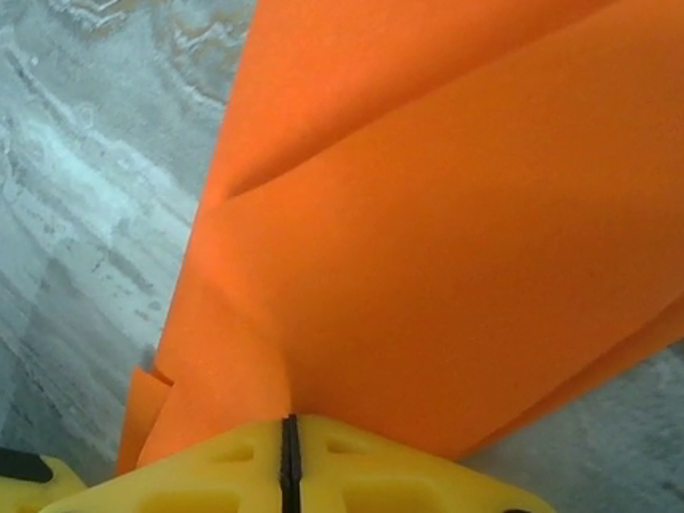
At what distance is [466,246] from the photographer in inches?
2.87

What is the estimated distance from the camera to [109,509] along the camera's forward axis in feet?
0.21

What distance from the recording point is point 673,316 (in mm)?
68

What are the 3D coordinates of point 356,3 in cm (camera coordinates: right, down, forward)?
(0.2, -3.1, 7.4)

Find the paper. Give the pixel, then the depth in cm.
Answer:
(525, 148), 6.7 cm

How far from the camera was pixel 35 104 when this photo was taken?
0.367 feet

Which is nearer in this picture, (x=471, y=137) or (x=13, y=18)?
(x=471, y=137)

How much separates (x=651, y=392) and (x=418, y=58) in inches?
1.80

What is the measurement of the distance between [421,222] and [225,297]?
3.5cm

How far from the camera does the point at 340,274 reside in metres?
0.08

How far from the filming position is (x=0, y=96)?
117mm

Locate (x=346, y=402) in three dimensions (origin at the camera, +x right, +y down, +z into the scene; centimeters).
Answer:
(0.0, 2.0, 8.7)

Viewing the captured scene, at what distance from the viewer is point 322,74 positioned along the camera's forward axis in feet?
0.26

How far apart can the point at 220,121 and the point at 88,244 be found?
0.132 ft

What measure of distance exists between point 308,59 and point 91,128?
0.159 feet

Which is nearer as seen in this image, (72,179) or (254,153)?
(254,153)

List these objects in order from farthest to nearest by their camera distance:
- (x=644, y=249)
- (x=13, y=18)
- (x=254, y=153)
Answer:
(x=13, y=18) → (x=254, y=153) → (x=644, y=249)

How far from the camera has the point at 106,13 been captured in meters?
0.10
